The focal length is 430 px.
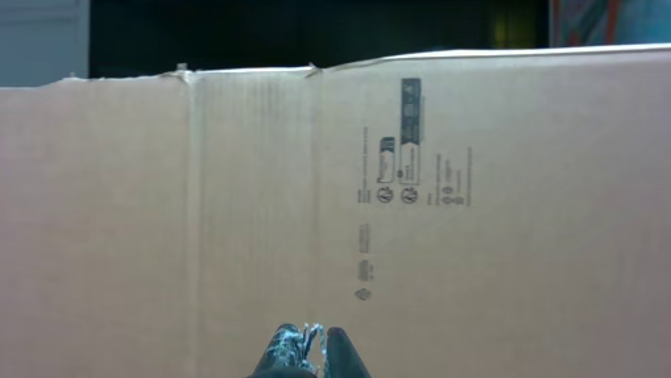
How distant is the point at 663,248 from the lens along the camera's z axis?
0.39m

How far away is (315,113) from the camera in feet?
1.48

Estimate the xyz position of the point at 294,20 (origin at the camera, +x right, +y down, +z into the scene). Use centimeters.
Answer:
(-21.1, -86.8, 219.6)

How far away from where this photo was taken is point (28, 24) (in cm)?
237.5

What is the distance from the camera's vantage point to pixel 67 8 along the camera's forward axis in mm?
2335

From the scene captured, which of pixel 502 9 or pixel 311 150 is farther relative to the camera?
pixel 502 9

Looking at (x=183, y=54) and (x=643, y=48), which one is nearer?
(x=643, y=48)

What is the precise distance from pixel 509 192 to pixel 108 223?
0.44 metres

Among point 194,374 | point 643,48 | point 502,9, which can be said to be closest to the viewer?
point 643,48

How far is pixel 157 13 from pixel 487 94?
92.85 inches

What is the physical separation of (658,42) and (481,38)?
0.90m

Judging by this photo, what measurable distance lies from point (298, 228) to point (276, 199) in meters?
0.04

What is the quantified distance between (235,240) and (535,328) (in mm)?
313

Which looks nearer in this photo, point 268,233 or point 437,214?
point 437,214

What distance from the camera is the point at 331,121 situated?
0.45 meters

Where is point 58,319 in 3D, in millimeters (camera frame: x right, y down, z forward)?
(-335, 158, 503)

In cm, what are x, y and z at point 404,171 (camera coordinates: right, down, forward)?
(6.8, -1.7, 43.3)

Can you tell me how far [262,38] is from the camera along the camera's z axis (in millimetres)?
2217

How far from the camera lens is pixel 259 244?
45.9cm

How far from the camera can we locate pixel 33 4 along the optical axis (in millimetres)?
2372

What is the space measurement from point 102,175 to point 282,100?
23.7 cm

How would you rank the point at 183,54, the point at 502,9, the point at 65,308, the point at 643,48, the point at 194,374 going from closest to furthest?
1. the point at 643,48
2. the point at 194,374
3. the point at 65,308
4. the point at 502,9
5. the point at 183,54

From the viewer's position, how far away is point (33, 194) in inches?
20.36
